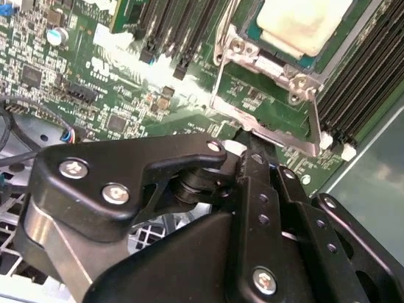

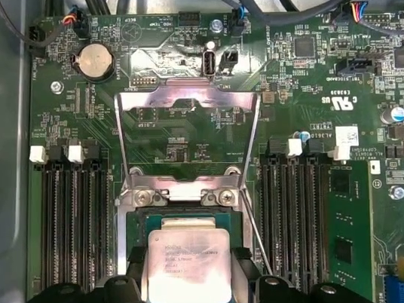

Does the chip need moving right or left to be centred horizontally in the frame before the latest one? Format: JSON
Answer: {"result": "right"}
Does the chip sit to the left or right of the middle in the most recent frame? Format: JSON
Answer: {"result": "right"}
